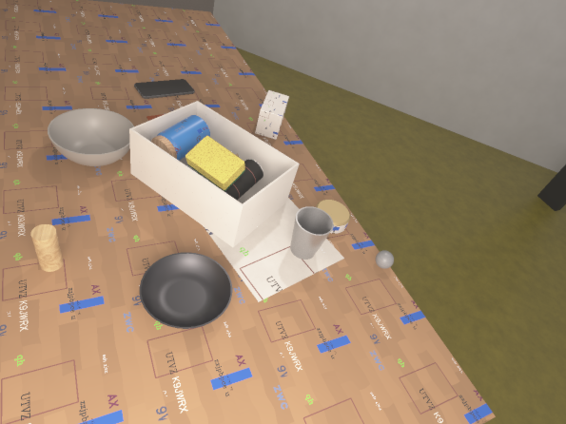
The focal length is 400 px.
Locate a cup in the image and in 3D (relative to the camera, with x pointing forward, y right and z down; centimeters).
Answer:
[313, 223], at (85.6, 6.5, 2.5)

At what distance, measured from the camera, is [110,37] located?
1.337 m

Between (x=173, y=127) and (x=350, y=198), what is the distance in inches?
57.17

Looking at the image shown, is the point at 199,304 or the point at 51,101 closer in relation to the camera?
the point at 199,304

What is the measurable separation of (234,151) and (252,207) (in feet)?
0.764

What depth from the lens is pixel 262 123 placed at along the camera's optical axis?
43.91 inches

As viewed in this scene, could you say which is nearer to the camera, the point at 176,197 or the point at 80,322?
the point at 80,322

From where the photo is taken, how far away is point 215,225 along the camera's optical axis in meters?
0.823

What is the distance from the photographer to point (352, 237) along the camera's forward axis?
0.934 metres

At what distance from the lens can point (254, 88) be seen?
1.324 metres

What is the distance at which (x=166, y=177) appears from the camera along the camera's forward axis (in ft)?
2.743

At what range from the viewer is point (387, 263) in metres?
0.860

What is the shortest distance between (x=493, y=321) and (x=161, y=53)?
1.758 meters

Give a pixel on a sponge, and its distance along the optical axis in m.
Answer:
[215, 163], 0.805 m

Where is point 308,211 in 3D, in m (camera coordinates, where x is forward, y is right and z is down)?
(0.837, 0.054, -0.001)

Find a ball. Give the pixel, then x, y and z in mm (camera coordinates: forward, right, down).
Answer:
(384, 260), at (859, 219, 103)

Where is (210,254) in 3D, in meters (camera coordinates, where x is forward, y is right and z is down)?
(0.803, -0.144, 0.084)

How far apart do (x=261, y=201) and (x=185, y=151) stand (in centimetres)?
21.2

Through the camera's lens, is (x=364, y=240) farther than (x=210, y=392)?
Yes

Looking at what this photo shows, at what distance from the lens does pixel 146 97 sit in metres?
1.130

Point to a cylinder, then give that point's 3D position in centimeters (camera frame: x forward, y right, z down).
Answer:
(47,247), at (65.4, -38.2, 5.8)
